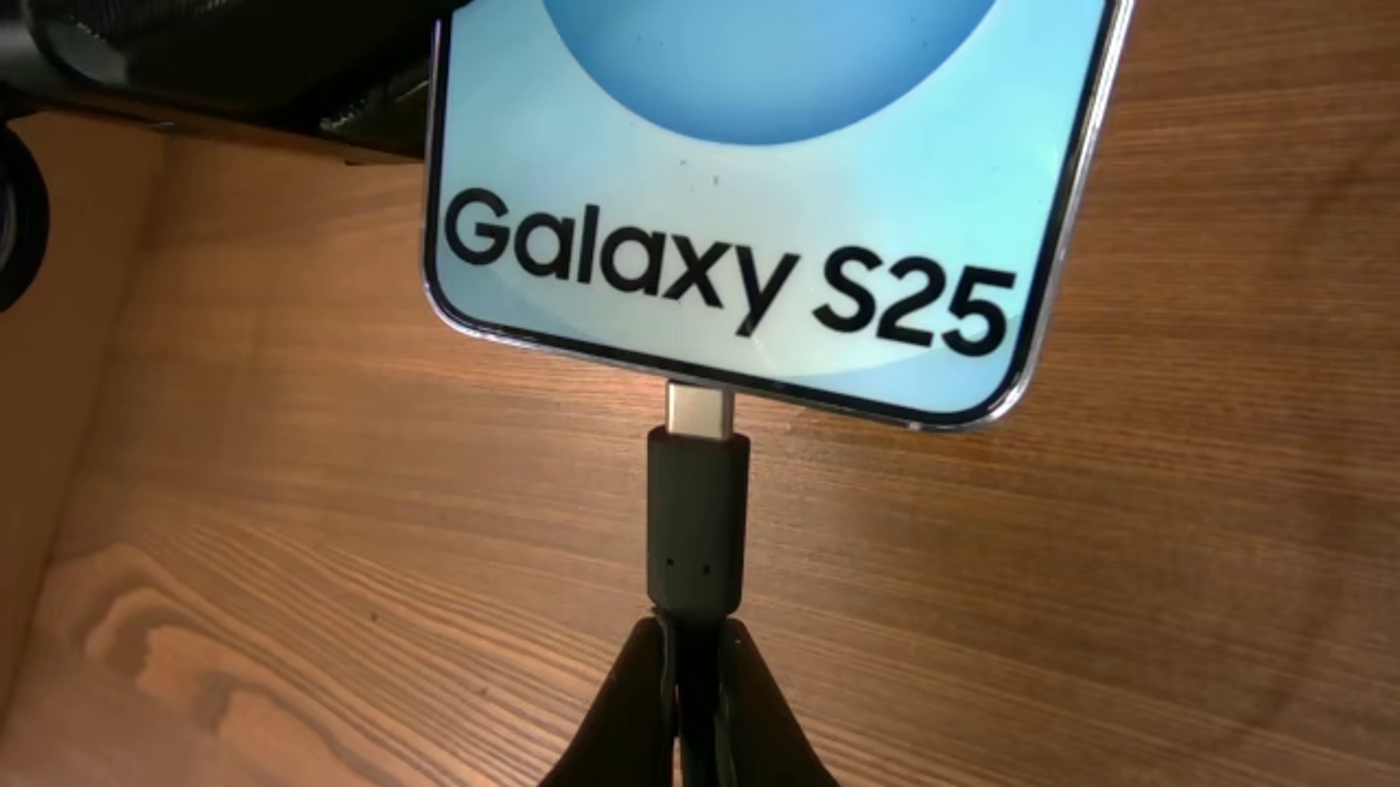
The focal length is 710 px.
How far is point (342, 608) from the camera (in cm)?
46.3
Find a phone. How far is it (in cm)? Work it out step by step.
Pixel: (744, 197)
Opposite edges: (427, 215), (1075, 215)
Span in pixels = 1075 − 427 = 648 px
Actual span ≈ 7.1 cm
Distance = focal length × actual span / span in pixels = 710 × 7.1 / 648 = 7.8 cm
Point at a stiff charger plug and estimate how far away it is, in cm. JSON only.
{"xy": [701, 512], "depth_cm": 8.6}
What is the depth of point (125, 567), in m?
0.605
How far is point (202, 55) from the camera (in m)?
0.075
